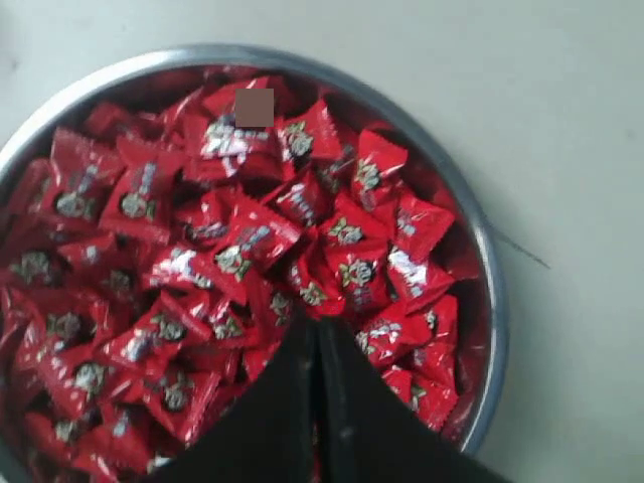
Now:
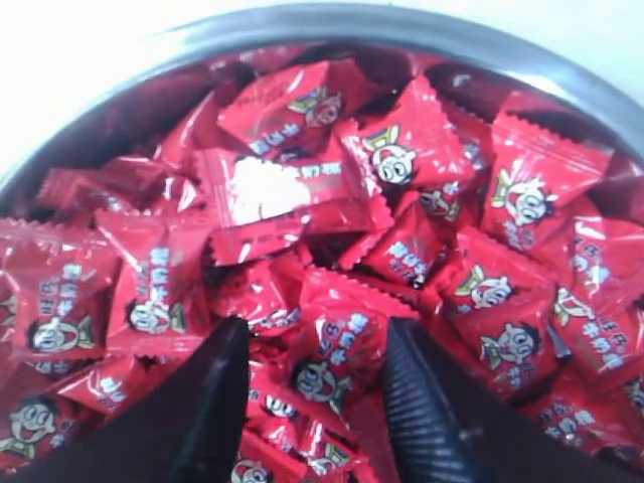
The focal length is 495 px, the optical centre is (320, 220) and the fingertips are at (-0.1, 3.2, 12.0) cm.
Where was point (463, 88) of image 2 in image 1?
[345, 112]
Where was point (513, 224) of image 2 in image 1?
[362, 191]
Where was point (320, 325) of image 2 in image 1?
[239, 228]
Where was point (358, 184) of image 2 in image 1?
[277, 150]
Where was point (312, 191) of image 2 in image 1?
[249, 145]
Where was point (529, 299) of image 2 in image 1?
[371, 245]
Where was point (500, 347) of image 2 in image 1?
[350, 272]
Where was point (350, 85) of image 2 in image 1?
[280, 94]
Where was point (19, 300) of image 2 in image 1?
[54, 178]
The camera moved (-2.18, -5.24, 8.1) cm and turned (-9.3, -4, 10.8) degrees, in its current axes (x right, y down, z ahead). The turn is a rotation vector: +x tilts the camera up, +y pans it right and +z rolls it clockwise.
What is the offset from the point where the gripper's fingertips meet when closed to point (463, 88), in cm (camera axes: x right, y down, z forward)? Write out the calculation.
Same point in image 1: (345, 112)
Lens distortion: small
Without the rotation = (345, 112) rotated by (9.3, 4, -10.8) degrees = (352, 17)
Parallax in x = 352 - 463 = -111 px
Pixels from centre = 352 - 320 = 32 px
Depth = (focal length * move right - pixels from centre * move ahead) / parallax = (495 * (-2.18) - 32 * 8.1) / (-111) = (-1079.1 - 259.2) / (-111) = -1338.3 / (-111) = 12.1 cm
Right of the camera = (x - centre x) * depth / focal length = (463 - 320) * 12.1 / 495 = 3.5 cm
Down from the camera = (y - centre y) * depth / focal length = (88 - 220) * 12.1 / 495 = -3.2 cm
From the fingertips = (right, down, depth) - fingertips = (3.5, -3.2, 12.1) - (-0.1, 3.2, 12.0) = (3.6, -6.4, 0.1) cm
Between the fingers? no
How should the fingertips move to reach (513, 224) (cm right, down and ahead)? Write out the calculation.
Same point in image 1: (362, 191)
Lens distortion: small
Without the rotation = (362, 191) rotated by (9.3, 4, -10.8) degrees = (384, 98)
Parallax in x = 384 - 513 = -129 px
Pixels from centre = 384 - 320 = 64 px
Depth = (focal length * move right - pixels from centre * move ahead) / parallax = (495 * (-2.18) - 64 * 8.1) / (-129) = (-1079.1 - 518.4) / (-129) = -1597.5 / (-129) = 12.4 cm
Right of the camera = (x - centre x) * depth / focal length = (513 - 320) * 12.4 / 495 = 4.8 cm
Down from the camera = (y - centre y) * depth / focal length = (224 - 220) * 12.4 / 495 = 0.1 cm
From the fingertips = (right, down, depth) - fingertips = (4.8, 0.1, 12.4) - (-0.1, 3.2, 12.0) = (4.9, -3.1, 0.4) cm
Between the fingers? no
